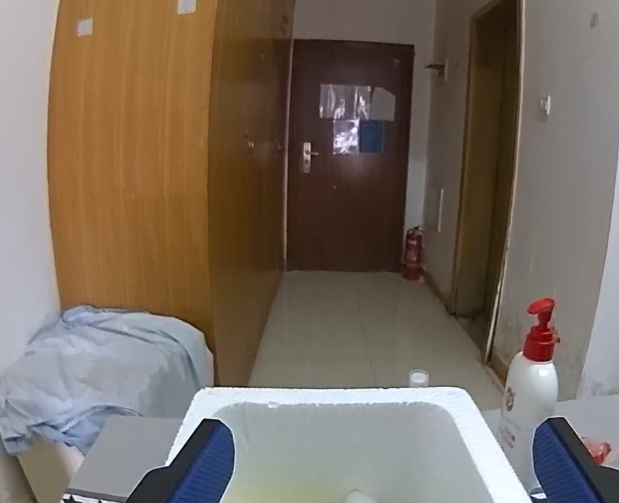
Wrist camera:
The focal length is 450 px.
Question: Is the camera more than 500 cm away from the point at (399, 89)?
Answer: No

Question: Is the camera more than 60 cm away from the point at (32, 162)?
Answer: Yes

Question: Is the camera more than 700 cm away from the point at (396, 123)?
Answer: No

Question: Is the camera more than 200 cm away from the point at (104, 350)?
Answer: No

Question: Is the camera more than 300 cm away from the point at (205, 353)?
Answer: No

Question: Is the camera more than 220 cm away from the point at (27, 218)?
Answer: No

